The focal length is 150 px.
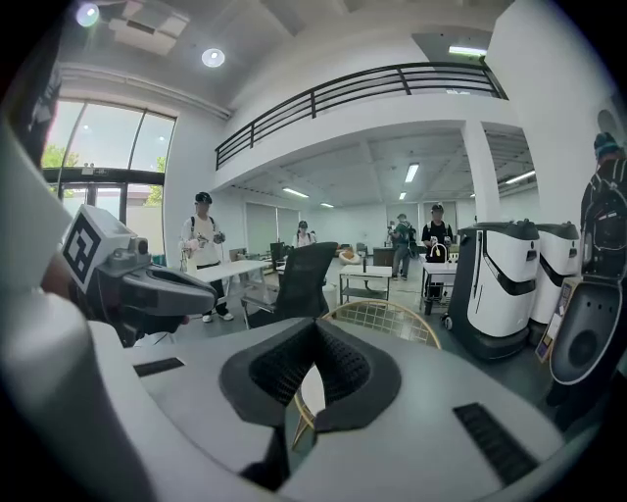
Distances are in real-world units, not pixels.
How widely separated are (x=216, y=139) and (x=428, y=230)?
5.288m

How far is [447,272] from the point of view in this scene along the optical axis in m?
1.459

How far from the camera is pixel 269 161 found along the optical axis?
220.1 cm

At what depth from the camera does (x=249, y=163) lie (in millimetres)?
2402

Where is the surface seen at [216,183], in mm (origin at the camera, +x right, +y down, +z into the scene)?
(-2391, -1576, 3032)

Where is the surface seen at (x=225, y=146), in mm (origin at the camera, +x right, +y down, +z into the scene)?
(-2216, -2548, 2930)

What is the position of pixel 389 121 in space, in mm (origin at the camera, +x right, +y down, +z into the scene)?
(870, -1497, 1306)

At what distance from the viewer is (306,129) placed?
1788mm

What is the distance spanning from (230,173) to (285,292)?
3.134 m

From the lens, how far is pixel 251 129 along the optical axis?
2386 millimetres

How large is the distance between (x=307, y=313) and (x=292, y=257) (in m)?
0.441

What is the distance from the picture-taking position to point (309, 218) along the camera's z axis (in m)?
5.707

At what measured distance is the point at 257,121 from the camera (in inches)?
88.63

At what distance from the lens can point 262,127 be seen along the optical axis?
232.7 centimetres

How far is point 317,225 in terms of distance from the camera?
5654 mm
